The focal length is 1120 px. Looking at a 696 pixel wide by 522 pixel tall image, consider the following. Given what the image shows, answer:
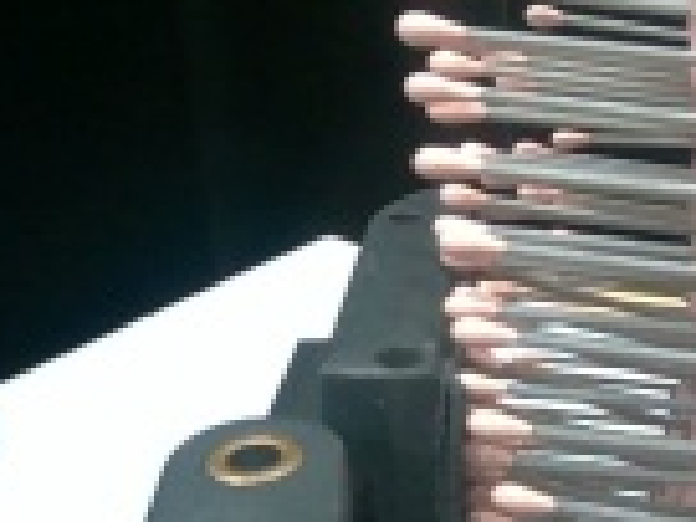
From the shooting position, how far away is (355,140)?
5.129 ft

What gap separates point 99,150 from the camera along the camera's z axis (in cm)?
132.6

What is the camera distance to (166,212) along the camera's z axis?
140.2 centimetres

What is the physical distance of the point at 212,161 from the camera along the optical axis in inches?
56.14

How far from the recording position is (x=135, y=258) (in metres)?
1.390

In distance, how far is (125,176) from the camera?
53.41 inches

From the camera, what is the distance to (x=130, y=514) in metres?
0.446

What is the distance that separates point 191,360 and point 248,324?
42 mm

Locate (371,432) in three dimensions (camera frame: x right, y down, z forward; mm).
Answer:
(2, 12, 79)

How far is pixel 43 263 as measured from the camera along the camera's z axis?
1.315m

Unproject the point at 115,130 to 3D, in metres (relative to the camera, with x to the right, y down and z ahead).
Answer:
(-0.260, -0.152, 1.333)

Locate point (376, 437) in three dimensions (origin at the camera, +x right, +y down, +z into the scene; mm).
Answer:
(2, 12, 79)

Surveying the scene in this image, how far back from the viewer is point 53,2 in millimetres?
1247
